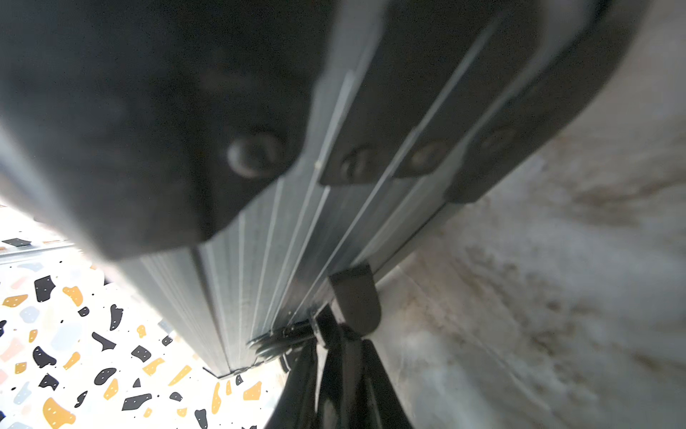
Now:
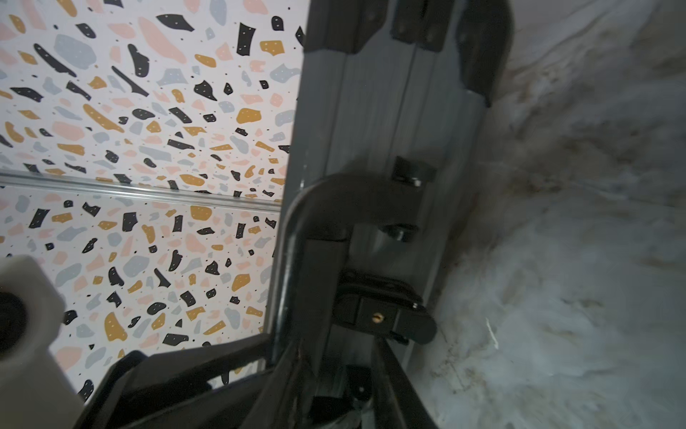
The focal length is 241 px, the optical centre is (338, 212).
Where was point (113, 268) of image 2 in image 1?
[37, 348]
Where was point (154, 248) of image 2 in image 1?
[85, 310]
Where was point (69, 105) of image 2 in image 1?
out of view
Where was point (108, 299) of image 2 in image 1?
[41, 385]
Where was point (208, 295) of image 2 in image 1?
[164, 343]
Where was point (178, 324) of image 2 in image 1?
[136, 384]
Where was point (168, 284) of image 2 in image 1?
[113, 345]
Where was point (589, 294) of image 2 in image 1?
out of view
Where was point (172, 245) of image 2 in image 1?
[106, 300]
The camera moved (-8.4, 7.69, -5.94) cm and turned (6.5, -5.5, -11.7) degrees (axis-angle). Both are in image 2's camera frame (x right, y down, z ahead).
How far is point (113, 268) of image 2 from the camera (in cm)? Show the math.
In image 1: (37, 348)
Lens distortion: small, but non-square pixels can throw off triangulation
Depth by eye ≈ 67.0 cm
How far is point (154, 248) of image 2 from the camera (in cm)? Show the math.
In image 1: (85, 310)
Lens distortion: small, but non-square pixels can throw off triangulation
Depth by eye ≈ 72.2 cm
